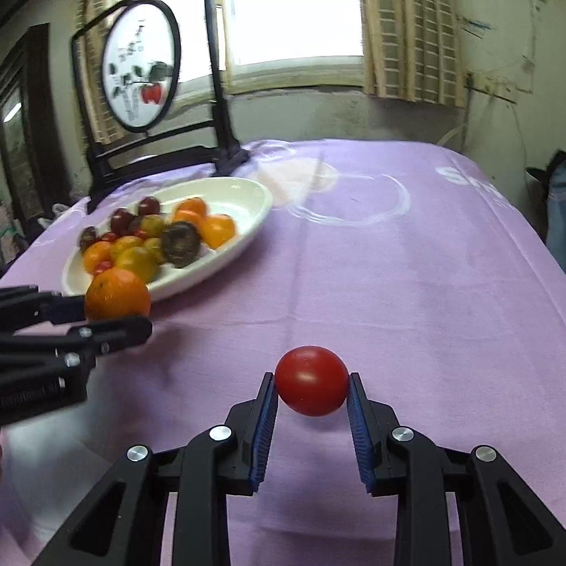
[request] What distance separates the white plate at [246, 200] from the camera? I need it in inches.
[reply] That's 12.4 in.
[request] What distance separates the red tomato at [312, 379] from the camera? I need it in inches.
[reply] That's 4.2 in.
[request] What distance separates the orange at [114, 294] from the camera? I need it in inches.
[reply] That's 5.2 in.
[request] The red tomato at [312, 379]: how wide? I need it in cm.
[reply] That'd be about 3.0 cm.
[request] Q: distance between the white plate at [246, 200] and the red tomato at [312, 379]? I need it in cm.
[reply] roughly 27.4 cm
